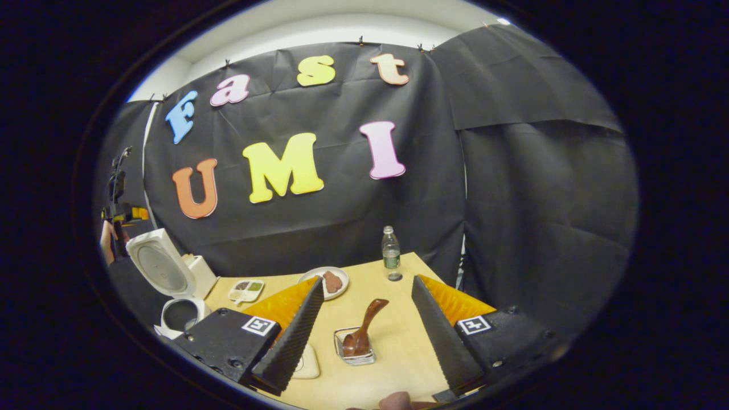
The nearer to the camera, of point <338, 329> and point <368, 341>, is point <368, 341>.
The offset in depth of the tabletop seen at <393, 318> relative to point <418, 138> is -413 millimetres.
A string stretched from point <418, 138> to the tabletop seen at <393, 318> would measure 882 millimetres.
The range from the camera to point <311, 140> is 742 millimetres.
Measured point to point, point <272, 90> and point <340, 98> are 363 millimetres apart.
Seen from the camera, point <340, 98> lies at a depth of 728 millimetres.
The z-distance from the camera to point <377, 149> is 789 millimetres.
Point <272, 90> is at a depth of 628 millimetres.
